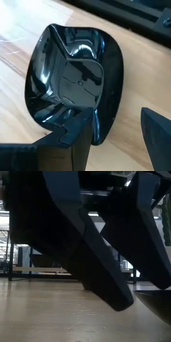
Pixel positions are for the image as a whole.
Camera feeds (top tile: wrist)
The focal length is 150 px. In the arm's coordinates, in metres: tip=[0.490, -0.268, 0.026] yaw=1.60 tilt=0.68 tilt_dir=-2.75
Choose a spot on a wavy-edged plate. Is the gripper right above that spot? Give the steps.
Wavy-edged plate: at (71, 81)
Where the gripper would land: (122, 115)
Error right in the picture ≈ -0.045 m
Error up in the picture ≈ 0.031 m
Picture right, in the arm's axes = (cos(yaw), sin(yaw)) = (cos(1.60), sin(1.60)) = (-0.029, 1.000)
Picture up, in the arm's axes = (-sin(yaw), cos(yaw)) = (-1.000, -0.029)
Move = error right · picture right + error up · picture up = -0.045 · (-0.029, 1.000) + 0.031 · (-1.000, -0.029) = (-0.030, -0.046) m
New position = tip + move = (0.490, -0.268) + (-0.030, -0.046) = (0.460, -0.314) m
Distance to move = √((-0.030)² + (-0.046)²) = 0.055 m
Lined up (within 0.02 m)? 0.055 ≥ 0.02, so no
